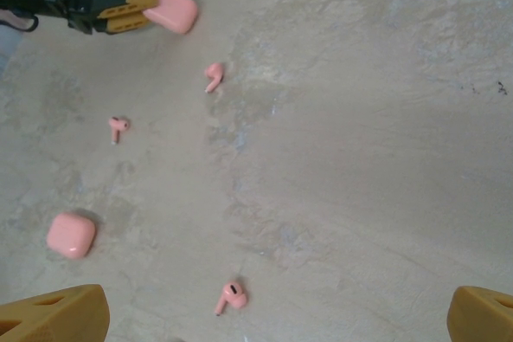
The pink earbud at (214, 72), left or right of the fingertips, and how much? About 0.068 m to the left, I think.
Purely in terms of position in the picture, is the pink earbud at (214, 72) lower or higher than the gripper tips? The pink earbud at (214, 72) is higher in the picture.
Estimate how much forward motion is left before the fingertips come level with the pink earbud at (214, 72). About 0.301 m.
